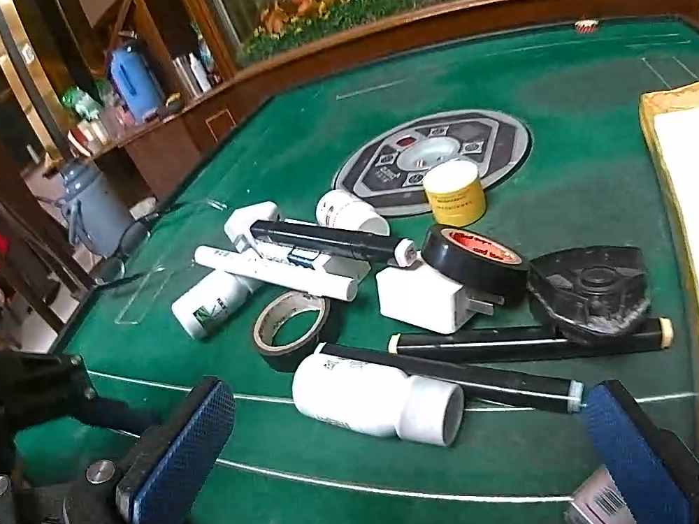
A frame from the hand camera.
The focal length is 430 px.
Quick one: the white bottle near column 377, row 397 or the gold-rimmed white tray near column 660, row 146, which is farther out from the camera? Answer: the gold-rimmed white tray
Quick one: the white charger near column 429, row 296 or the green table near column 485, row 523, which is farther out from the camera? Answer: the white charger
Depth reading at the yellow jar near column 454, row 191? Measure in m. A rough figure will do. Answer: about 0.30 m
